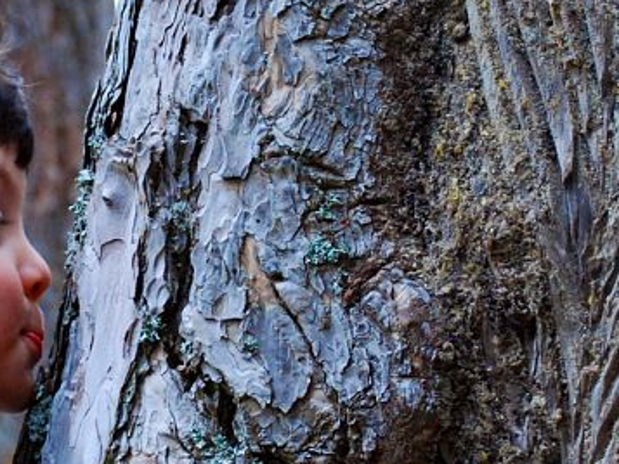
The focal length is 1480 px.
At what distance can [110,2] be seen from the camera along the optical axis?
16.7 ft

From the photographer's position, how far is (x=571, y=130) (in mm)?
1597

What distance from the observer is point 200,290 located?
1701 mm

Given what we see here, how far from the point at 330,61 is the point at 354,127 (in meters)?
0.08

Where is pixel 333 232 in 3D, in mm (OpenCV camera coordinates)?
(26, 2, 1664)

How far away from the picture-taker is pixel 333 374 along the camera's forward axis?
1.61 m

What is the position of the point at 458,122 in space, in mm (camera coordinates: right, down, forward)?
(167, -124, 1709)

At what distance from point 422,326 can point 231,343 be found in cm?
21

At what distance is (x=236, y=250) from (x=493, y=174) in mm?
297

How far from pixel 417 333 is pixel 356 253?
0.37 feet

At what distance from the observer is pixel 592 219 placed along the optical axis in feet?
5.16

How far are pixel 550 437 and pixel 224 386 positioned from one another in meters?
0.36

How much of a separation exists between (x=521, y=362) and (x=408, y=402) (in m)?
0.13

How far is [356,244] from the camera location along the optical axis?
1.67 m

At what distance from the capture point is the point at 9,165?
6.58 feet

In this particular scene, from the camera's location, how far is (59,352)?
6.36ft

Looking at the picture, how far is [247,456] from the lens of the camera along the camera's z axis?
1.63 meters

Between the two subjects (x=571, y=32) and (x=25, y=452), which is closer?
(x=571, y=32)

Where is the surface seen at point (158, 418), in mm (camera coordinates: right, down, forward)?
(-176, 217, 1706)

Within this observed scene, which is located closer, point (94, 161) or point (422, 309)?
point (422, 309)
